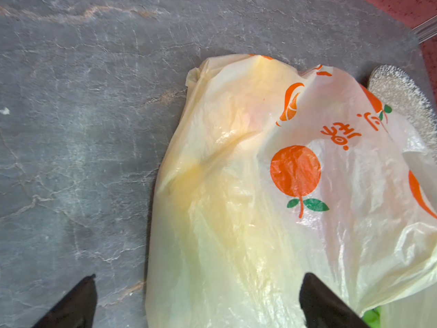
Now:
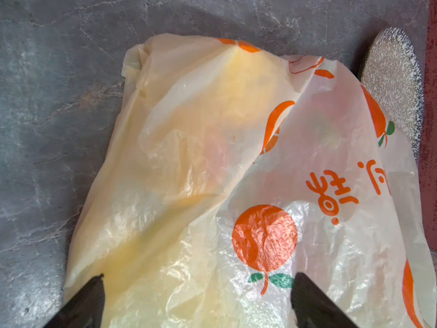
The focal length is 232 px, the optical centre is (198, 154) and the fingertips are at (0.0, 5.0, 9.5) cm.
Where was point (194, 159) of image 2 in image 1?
[239, 108]
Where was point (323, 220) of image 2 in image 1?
[337, 149]
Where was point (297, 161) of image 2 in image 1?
[312, 121]
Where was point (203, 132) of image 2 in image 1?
[243, 95]
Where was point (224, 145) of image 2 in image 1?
[258, 102]
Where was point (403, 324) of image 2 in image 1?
[417, 211]
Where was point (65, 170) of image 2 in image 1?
[151, 138]
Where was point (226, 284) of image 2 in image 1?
[270, 204]
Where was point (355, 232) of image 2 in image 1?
[363, 153]
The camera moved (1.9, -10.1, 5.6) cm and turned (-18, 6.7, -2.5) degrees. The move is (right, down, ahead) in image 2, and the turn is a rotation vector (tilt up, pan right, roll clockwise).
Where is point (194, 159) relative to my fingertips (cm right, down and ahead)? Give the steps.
Match in image 1: (239, 108)
Lens distortion: small
Corrected for the turn = (239, 108) rotated by (18, -6.7, 2.5) degrees = (218, 27)
Disparity in y = 27 − 159 = -132 px
Pixels from centre = 27 − 154 = -127 px
Depth = (focal length × move down − pixels from centre × move ahead) ÷ disparity = (232 × (-10.1) − (-127) × 5.6) ÷ (-132) = (-2343.2 − (-711.2)) ÷ (-132) = -1632 ÷ (-132) = 12.4 cm
Right of the camera = (x − centre x) × depth ÷ focal length = (194 − 198) × 12.4 ÷ 232 = -0.2 cm
Down from the camera = (y − centre y) × depth ÷ focal length = (159 − 154) × 12.4 ÷ 232 = 0.3 cm
Offset = (right, down, depth) − fingertips = (-0.2, 0.3, 12.4) − (0.0, 5.0, 9.5) = (-0.2, -4.7, 2.9) cm
Would closing now pinch that exact spot? no
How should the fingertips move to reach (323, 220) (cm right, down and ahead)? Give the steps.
Match in image 1: (337, 149)
Lens distortion: small
Corrected for the turn = (337, 149) rotated by (18, -6.7, 2.5) degrees = (310, 81)
Disparity in y = 81 − 220 = -139 px
Pixels from centre = 81 − 154 = -73 px
Depth = (focal length × move down − pixels from centre × move ahead) ÷ disparity = (232 × (-10.1) − (-73) × 5.6) ÷ (-139) = (-2343.2 − (-408.8)) ÷ (-139) = -1934.4 ÷ (-139) = 13.9 cm
Right of the camera ≈ 7.6 cm
Down from the camera ≈ 3.7 cm
Offset = (right, down, depth) − fingertips = (7.6, 3.7, 13.9) − (0.0, 5.0, 9.5) = (7.6, -1.3, 4.4) cm
Would closing now pinch that exact spot? no
